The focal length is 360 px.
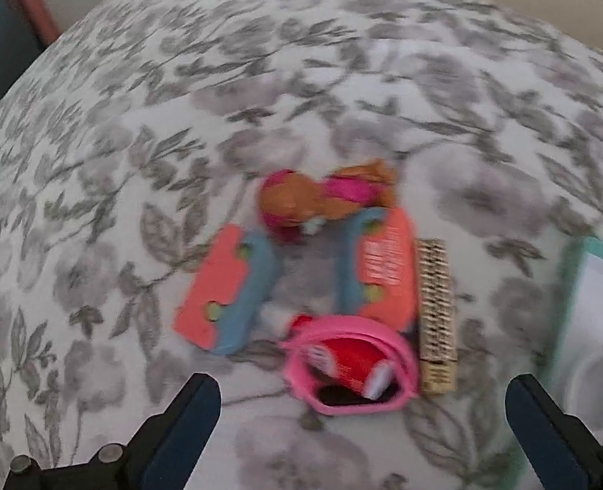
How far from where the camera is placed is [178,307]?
219 millimetres

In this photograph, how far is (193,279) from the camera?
0.23 meters

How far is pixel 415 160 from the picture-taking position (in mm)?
228

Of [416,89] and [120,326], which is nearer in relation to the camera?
[120,326]

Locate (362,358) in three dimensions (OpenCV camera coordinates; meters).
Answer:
(0.027, 0.051, 0.156)

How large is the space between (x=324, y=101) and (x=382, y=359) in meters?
0.20

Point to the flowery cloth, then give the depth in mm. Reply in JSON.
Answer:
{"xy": [304, 67], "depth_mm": 293}

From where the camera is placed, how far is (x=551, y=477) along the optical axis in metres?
0.06

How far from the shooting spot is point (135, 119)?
0.958 ft

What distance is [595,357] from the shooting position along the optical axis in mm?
136

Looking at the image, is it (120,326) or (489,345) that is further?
(120,326)

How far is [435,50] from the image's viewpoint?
278 mm

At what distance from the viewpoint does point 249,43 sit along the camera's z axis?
12.98 inches

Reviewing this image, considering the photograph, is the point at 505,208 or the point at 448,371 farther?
the point at 505,208

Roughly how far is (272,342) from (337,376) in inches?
1.94

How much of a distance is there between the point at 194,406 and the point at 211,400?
0.48 inches

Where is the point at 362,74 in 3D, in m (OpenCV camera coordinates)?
(0.045, -0.140, 0.270)

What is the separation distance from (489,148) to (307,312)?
0.555 ft
